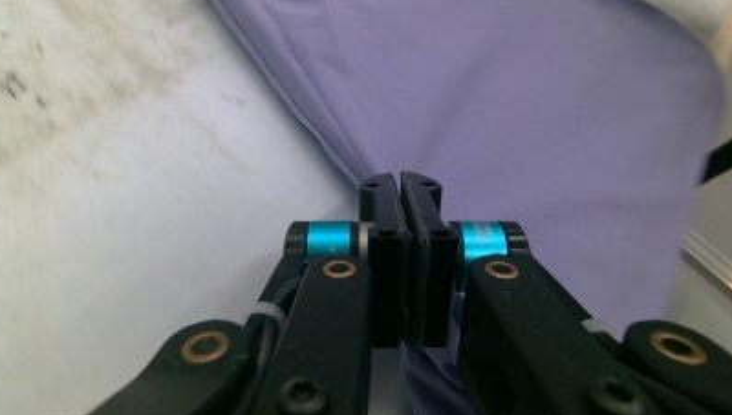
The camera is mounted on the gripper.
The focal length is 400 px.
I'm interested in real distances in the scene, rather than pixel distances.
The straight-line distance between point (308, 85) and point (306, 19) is 3.1 cm.
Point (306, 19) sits 13.7 cm from the camera.
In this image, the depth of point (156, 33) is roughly 13.1 cm.
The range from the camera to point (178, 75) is 12.5 cm.
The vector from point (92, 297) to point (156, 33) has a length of 9.0 cm.
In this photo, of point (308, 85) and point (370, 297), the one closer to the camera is point (370, 297).
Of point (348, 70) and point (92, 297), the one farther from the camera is point (348, 70).
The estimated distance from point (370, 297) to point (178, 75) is 10.2 cm.
